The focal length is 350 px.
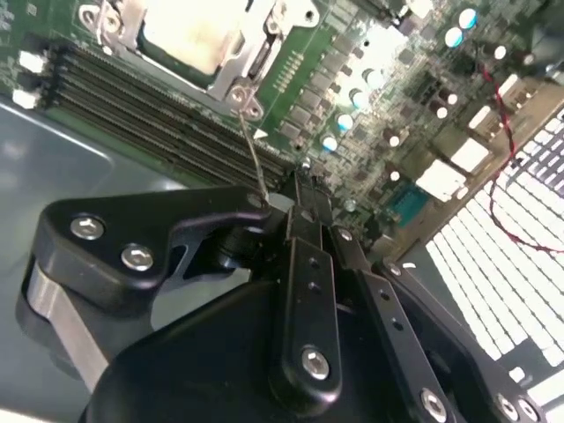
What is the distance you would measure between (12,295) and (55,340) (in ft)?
0.821

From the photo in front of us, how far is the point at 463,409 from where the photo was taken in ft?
0.267

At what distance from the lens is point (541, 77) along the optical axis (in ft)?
0.561

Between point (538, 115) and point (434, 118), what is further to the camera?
point (434, 118)

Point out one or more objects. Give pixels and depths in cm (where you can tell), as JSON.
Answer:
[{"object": "thin wire locking lever", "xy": [251, 145]}, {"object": "silver cpu cover", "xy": [251, 62], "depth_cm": 17.7}]

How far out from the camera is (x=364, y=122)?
0.198 m

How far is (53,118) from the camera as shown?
19.6 centimetres

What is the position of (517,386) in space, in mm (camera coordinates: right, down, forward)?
(59, 44, 86)

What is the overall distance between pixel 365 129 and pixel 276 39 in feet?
0.228

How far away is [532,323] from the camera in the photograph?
5.03 inches

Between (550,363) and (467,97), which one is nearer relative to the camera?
(550,363)

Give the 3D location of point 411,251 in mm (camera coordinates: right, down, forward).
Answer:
(77, 25, 205)

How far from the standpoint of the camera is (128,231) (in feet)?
0.245

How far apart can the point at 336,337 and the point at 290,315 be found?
0.40 inches

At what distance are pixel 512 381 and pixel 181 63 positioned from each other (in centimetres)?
18.5

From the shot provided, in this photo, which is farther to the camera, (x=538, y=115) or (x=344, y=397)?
(x=538, y=115)

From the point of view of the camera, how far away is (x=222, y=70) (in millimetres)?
177

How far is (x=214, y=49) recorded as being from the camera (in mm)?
172
